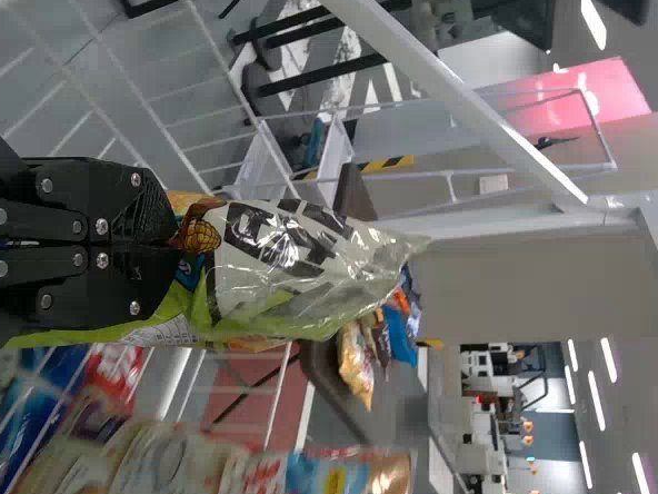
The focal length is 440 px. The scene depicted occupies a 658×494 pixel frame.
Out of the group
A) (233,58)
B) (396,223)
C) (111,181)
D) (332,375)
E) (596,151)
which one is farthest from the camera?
(233,58)

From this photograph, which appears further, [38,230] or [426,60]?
[426,60]

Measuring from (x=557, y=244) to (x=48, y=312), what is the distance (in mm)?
1783

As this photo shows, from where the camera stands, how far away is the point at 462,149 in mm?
2095

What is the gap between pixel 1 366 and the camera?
10.64 inches

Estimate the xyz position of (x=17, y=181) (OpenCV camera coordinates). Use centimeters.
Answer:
(-7.6, -1.6, 10.4)

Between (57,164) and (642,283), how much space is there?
201.4 cm

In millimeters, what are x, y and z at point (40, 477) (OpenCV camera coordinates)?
(-139, 111, 209)

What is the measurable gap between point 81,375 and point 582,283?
1863mm

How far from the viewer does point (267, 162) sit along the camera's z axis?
231.4 cm

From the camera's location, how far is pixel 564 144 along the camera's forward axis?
181.2 cm

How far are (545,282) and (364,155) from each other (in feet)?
3.77

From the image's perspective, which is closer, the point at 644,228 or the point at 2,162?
the point at 2,162

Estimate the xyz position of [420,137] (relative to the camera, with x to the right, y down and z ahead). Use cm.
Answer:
(48.1, -57.8, 230.1)

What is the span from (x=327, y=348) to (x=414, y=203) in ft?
3.40

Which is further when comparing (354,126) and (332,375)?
(354,126)

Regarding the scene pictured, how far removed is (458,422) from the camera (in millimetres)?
5879

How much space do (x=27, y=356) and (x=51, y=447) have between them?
82 mm

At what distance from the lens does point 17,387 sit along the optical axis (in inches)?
10.48

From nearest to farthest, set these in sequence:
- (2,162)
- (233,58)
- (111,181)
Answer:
(2,162), (111,181), (233,58)

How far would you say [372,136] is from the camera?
8.229ft

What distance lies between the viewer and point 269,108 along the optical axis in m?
2.57

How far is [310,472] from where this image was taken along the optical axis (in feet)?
0.68
